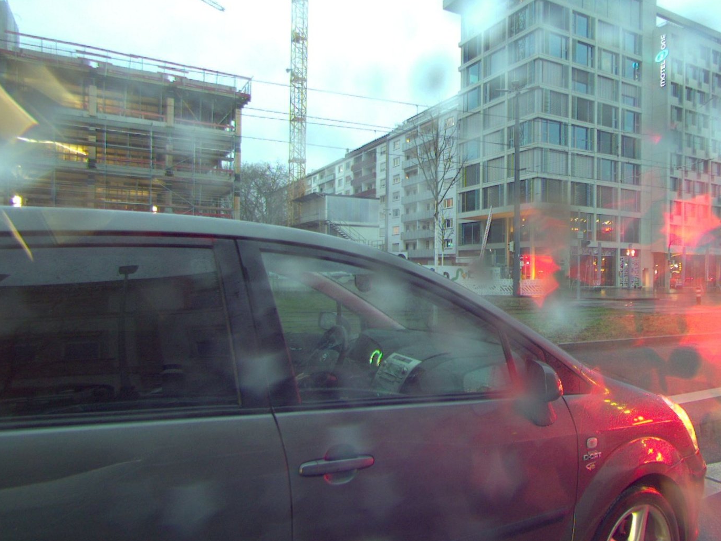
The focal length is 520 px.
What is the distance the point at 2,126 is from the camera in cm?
3659

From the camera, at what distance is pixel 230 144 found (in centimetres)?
4425

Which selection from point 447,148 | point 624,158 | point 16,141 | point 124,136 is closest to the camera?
point 447,148

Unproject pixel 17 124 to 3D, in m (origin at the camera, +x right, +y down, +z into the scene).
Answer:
(-26.21, -10.75, 41.48)

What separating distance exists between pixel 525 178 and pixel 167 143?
35660 millimetres

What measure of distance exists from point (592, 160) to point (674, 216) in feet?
46.6

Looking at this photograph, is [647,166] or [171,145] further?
[647,166]

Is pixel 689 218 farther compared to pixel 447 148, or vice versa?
pixel 689 218

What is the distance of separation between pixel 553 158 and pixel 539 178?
301cm

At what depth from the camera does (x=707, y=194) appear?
64.8 m

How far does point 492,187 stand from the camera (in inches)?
2368

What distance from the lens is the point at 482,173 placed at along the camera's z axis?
61513 mm

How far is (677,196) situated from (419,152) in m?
62.8

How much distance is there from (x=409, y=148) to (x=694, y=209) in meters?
66.5

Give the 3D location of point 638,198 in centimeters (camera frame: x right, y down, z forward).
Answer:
(3424, -848, 6125)

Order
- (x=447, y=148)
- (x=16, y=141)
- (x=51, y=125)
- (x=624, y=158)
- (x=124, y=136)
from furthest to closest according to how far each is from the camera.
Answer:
(x=624, y=158) → (x=124, y=136) → (x=16, y=141) → (x=51, y=125) → (x=447, y=148)

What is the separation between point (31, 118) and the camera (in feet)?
133

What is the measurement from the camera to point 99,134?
39.9m

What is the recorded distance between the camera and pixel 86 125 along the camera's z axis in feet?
133

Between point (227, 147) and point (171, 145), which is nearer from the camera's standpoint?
point (227, 147)

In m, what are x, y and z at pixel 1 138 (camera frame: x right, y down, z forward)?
(-25.10, -8.91, 38.15)

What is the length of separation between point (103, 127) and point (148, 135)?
4.87m

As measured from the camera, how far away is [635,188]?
61.4 m
